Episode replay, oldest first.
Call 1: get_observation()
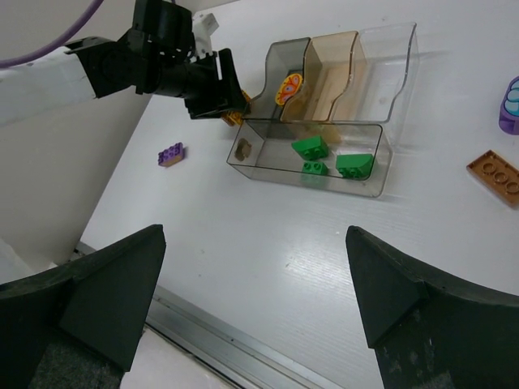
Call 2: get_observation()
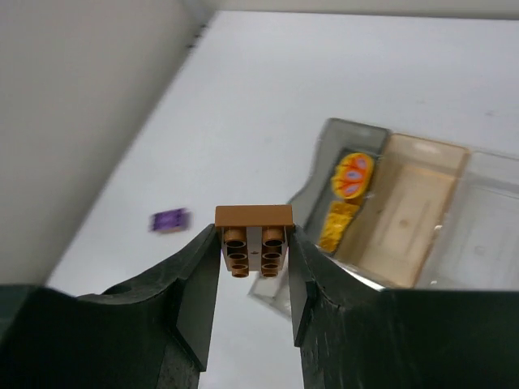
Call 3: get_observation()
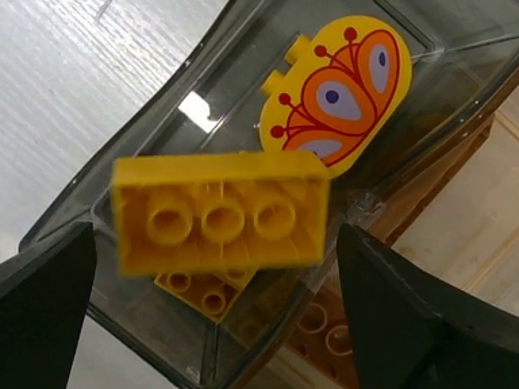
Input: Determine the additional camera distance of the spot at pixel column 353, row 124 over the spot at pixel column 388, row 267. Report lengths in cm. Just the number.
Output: 7.8
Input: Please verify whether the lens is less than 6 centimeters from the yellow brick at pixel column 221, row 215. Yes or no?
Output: no
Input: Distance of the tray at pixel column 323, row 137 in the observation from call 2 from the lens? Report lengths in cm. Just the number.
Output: 40.1
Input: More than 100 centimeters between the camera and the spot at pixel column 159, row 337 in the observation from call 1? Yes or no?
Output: no
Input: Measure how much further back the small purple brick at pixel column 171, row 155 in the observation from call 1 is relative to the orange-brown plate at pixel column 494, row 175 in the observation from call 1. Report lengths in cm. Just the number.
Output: 31.1
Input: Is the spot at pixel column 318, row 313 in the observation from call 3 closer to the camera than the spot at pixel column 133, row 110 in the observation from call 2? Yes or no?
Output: yes
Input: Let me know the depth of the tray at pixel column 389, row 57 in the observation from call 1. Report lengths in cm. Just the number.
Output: 49.1
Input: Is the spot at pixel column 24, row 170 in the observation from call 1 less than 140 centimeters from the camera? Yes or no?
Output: yes
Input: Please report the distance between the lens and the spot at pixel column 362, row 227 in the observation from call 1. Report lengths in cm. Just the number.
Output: 41.6
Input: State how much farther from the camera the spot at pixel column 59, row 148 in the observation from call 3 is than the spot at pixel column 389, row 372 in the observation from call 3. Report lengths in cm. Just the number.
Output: 11.6
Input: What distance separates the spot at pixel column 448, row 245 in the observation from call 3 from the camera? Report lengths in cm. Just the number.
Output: 23.2
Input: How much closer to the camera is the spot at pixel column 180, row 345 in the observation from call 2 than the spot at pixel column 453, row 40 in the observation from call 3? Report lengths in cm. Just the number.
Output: 12.3
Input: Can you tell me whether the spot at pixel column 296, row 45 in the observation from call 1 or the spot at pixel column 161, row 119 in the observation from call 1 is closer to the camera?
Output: spot at pixel column 296, row 45 in the observation from call 1
